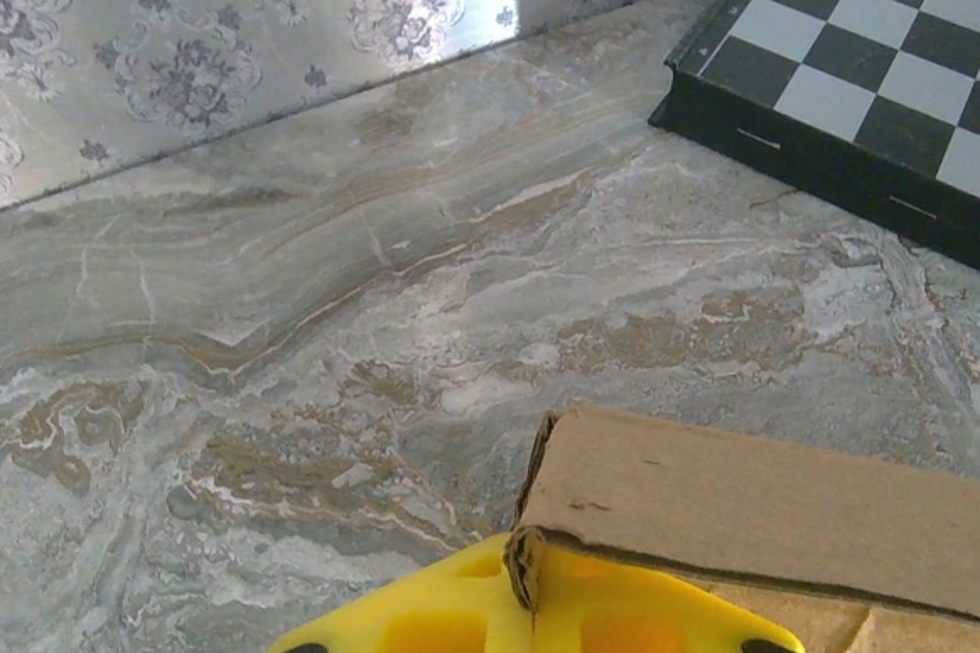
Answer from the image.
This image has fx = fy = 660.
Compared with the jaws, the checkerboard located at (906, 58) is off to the right.
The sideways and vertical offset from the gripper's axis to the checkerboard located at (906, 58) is 19.6 cm to the right and 5.0 cm up.
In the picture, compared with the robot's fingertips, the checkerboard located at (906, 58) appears higher.
